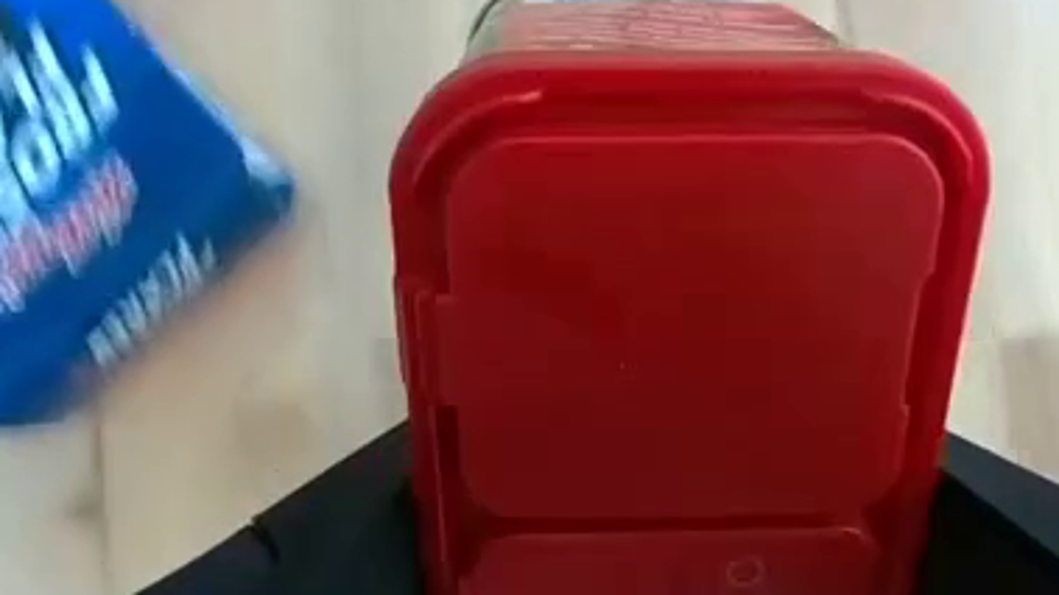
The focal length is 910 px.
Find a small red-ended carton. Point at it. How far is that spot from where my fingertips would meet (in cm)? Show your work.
Where the fingertips would meet: pixel (674, 453), depth ≈ 10.9 cm
Small red-ended carton: pixel (694, 180), depth ≈ 6.6 cm
Forward = object depth − fingertip depth = 6.6 − 10.9 = -4.3 cm
Right of the fingertips ≈ -0.3 cm
Down from the fingertips ≈ -2.7 cm
Distance = √(forward² + right² + down²) = √((-4.3)² + (-0.3)² + (-2.7)²) = 5.1 cm
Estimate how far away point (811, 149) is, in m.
0.066
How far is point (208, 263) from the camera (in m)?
0.175
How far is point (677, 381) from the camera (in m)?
0.072
